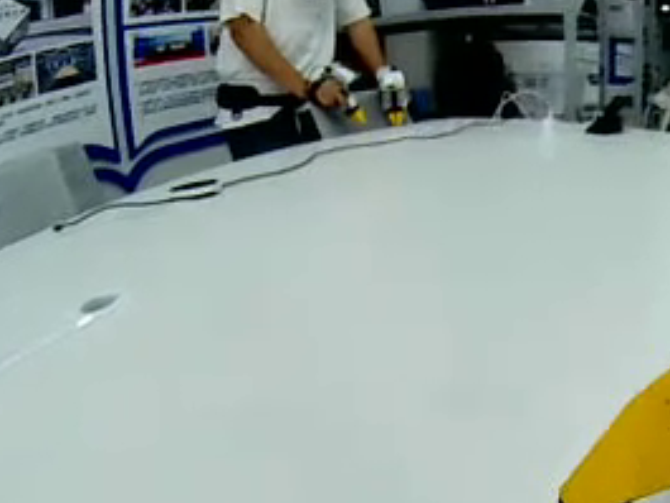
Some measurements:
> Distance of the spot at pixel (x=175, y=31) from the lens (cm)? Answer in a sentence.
The camera is separated from the spot at pixel (x=175, y=31) by 228.6 centimeters.
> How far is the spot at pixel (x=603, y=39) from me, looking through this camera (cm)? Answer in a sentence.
Seen from the camera, the spot at pixel (x=603, y=39) lies at a depth of 270.4 centimeters.
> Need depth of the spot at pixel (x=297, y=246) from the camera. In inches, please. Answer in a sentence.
In this image, the depth of the spot at pixel (x=297, y=246) is roughly 21.3 inches.
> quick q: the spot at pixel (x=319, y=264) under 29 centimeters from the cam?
No
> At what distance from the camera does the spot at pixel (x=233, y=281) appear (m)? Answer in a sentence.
The camera sees the spot at pixel (x=233, y=281) at a depth of 0.471 meters.
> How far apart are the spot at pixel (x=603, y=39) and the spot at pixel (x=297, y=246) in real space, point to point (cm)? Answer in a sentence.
The Euclidean distance from the spot at pixel (x=603, y=39) to the spot at pixel (x=297, y=246) measures 294.6 centimeters.
